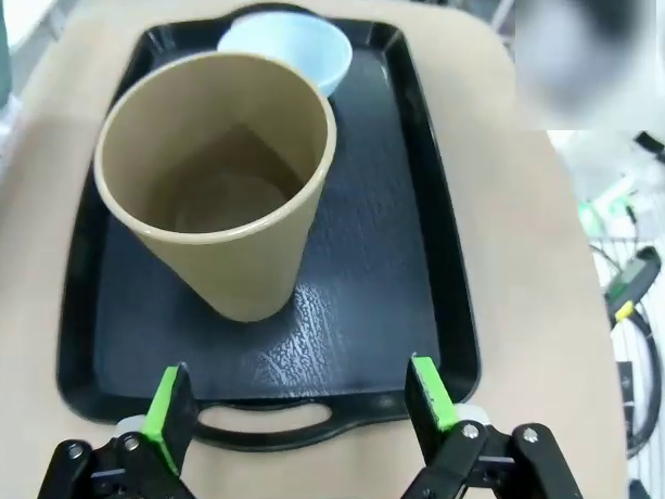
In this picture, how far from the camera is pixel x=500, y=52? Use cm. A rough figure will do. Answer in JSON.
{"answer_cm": 44}
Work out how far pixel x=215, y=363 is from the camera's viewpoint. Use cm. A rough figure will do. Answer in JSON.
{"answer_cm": 25}
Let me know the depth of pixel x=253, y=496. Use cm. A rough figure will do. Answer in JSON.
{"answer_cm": 22}
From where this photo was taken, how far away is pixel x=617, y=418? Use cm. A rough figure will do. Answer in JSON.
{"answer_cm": 26}
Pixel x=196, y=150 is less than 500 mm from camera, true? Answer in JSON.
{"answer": true}
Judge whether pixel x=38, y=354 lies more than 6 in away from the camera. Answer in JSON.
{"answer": true}
